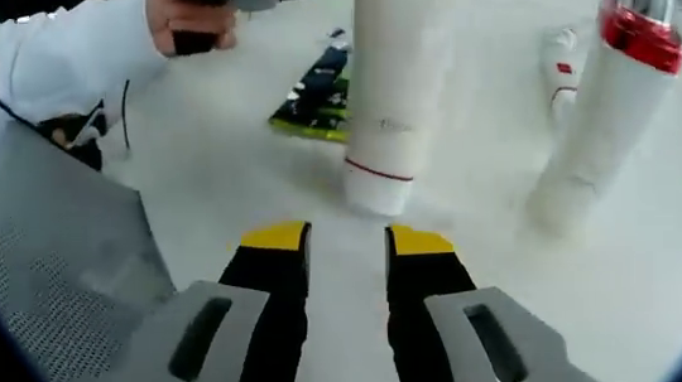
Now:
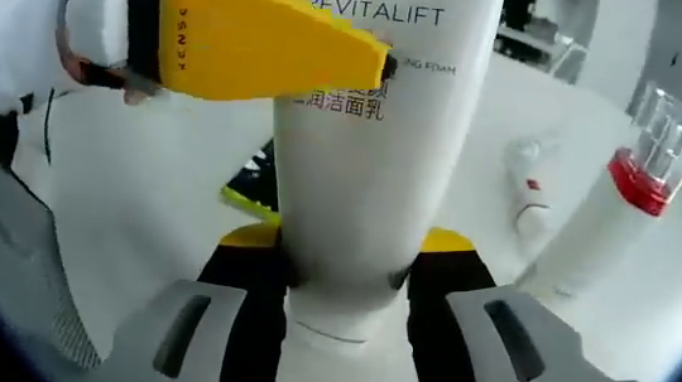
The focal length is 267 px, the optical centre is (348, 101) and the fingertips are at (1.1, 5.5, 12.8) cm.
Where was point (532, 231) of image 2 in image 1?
[565, 116]
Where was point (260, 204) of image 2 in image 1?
[302, 126]
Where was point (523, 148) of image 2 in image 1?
[556, 36]
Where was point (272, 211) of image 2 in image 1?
[310, 128]
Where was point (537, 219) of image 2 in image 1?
[569, 103]
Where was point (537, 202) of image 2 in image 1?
[568, 85]
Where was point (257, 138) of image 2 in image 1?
[297, 73]
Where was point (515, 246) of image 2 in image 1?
[551, 133]
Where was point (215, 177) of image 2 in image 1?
[264, 113]
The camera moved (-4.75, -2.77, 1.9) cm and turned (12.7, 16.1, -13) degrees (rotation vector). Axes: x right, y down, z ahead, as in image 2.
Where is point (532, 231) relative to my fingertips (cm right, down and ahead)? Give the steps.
Match in image 1: (565, 116)
Lens distortion: too large to triangulate
Estimated depth ≈ 16.5 cm
Right of the camera ≈ 15.5 cm
Down from the camera ≈ 11.0 cm
From the fingertips = (right, down, depth) − fingertips = (15.5, 11.0, 16.5) − (1.1, 5.5, 12.8) = (14.4, 5.5, 3.7) cm
Between the fingers? no
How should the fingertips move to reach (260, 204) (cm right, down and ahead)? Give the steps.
Match in image 1: (302, 126)
Lens distortion: too large to triangulate
Estimated depth ≈ 19.0 cm
Right of the camera ≈ -6.8 cm
Down from the camera ≈ 8.1 cm
From the fingertips = (right, down, depth) − fingertips = (-6.8, 8.1, 19.0) − (1.1, 5.5, 12.8) = (-7.9, 2.6, 6.2) cm
Between the fingers? no
